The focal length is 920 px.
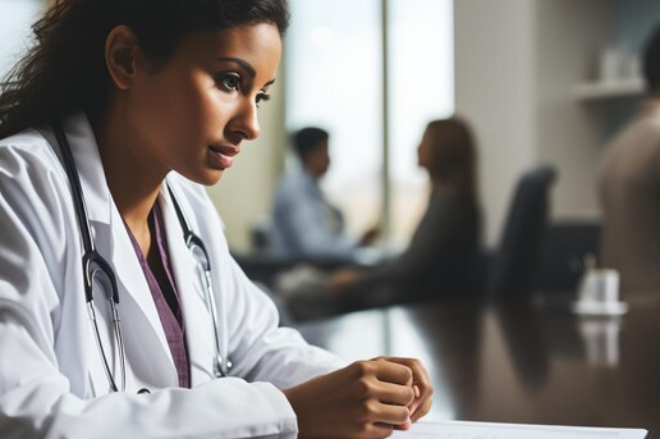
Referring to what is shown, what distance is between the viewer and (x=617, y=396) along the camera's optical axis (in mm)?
1025

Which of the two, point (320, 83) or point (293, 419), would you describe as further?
point (320, 83)

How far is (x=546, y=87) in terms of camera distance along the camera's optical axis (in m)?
4.50

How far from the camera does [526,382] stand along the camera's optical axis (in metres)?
1.14

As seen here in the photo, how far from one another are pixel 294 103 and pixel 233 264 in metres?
5.49

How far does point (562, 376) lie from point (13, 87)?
742 mm

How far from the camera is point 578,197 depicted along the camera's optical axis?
15.3 ft

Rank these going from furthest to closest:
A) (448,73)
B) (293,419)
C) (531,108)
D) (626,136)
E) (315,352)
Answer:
(448,73), (531,108), (626,136), (315,352), (293,419)

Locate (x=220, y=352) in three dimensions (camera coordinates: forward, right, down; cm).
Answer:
(99, -12, 14)

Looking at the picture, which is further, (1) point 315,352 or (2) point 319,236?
(2) point 319,236

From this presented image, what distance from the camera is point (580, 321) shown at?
191 cm

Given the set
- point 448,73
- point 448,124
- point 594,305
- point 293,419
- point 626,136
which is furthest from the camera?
point 448,73

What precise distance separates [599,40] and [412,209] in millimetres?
1660

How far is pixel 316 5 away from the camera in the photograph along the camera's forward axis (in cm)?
635

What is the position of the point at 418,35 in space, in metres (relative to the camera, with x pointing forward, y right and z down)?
(5.66, 0.54, -1.12)

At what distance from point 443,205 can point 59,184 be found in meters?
2.35

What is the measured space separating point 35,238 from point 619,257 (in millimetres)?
2136

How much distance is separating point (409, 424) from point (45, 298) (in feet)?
1.11

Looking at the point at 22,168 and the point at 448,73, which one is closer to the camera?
the point at 22,168

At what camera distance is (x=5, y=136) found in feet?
3.05

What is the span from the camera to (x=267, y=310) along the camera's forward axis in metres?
1.12

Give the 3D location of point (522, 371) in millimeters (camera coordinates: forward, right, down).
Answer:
(1225, 255, 202)

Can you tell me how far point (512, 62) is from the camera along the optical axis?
454 cm
